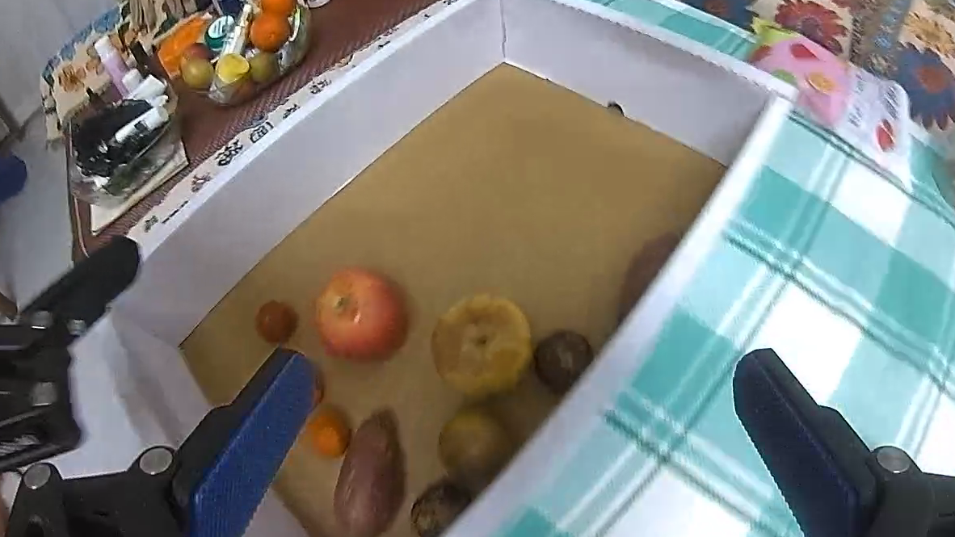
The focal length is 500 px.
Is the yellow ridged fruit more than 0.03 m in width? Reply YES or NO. YES
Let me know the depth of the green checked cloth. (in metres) 0.357 m
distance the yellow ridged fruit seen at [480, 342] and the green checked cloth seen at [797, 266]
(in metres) 0.258 m
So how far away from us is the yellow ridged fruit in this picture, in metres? 0.293 m
